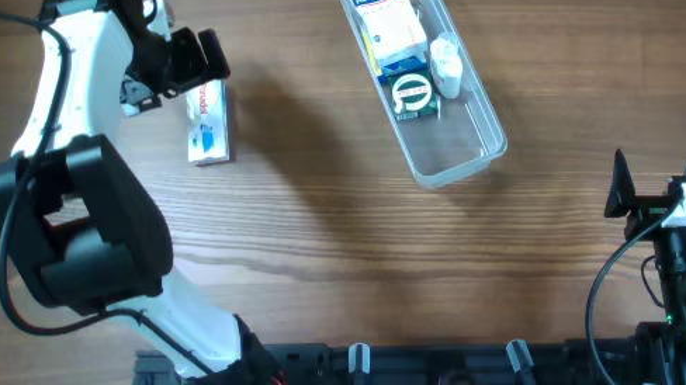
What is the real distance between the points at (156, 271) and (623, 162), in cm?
50.1
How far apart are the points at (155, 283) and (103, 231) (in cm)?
6.4
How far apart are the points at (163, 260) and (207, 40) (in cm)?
38.4
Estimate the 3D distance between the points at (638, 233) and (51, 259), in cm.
57.2
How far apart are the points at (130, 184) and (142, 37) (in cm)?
23.7
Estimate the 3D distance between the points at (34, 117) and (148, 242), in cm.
13.2
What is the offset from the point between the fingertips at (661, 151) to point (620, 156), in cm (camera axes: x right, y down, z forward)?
-5.3, 0.6, -1.6
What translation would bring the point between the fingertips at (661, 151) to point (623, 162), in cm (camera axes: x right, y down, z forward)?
-5.2, 1.2, -2.4
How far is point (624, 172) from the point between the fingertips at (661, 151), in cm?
7.0
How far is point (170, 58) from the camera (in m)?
0.747
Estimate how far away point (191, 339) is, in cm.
60.1
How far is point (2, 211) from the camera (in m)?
0.448
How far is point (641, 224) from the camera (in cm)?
69.5
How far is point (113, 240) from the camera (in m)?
0.474
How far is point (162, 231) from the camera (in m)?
0.517
